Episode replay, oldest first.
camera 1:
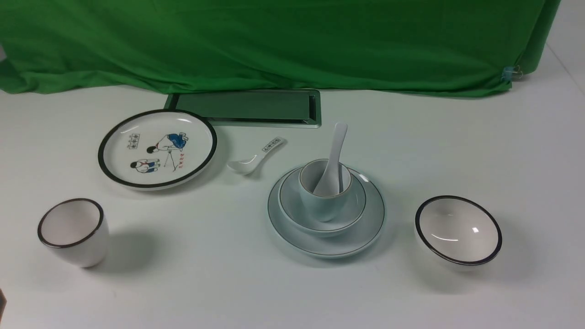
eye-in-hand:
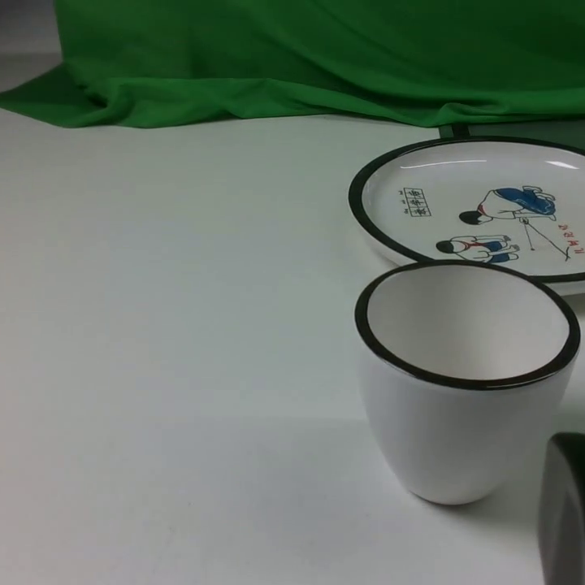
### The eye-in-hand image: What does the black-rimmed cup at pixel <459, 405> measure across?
~0.071 m

